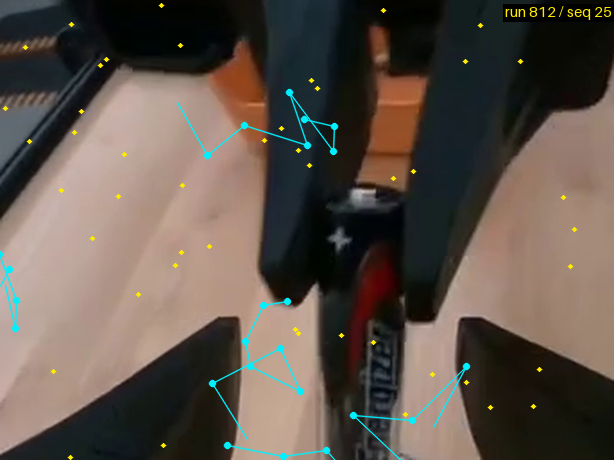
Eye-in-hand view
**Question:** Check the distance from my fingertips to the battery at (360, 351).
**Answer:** 1.5 centimetres

